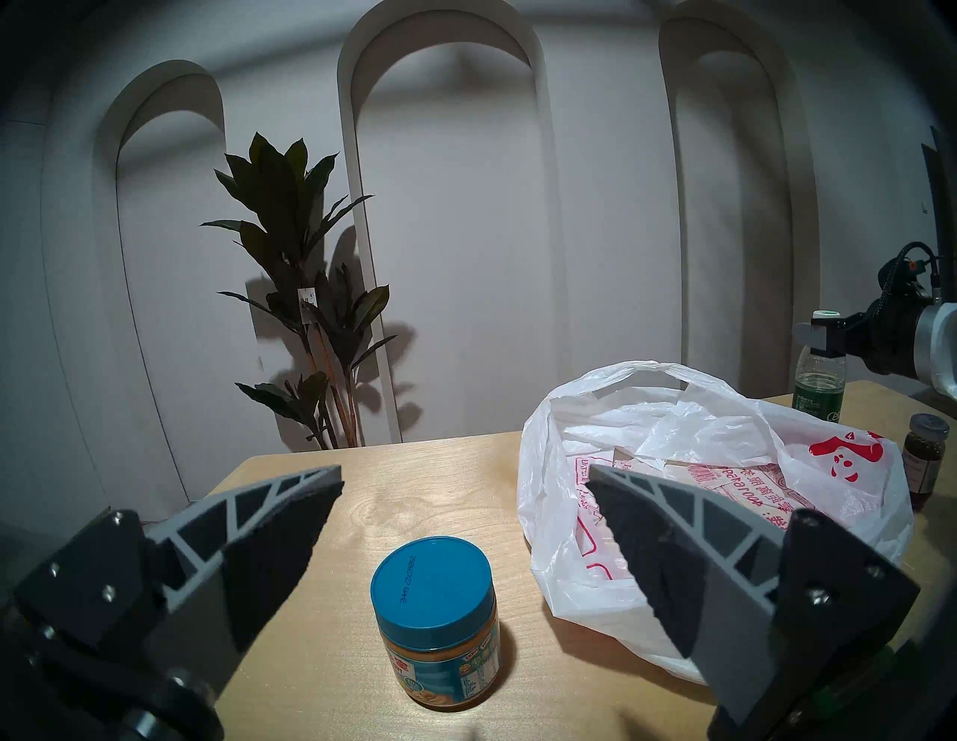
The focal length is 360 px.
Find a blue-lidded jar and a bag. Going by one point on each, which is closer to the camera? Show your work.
Blue-lidded jar: pixel (433, 592), depth ≈ 19.8 cm
Bag: pixel (769, 456), depth ≈ 38.6 cm
Depths: 19.8 < 38.6
Closer: blue-lidded jar
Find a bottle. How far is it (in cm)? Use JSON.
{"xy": [822, 369], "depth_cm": 35.6}
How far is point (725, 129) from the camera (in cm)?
147.3
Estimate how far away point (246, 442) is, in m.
1.754
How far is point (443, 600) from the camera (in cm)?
19.3
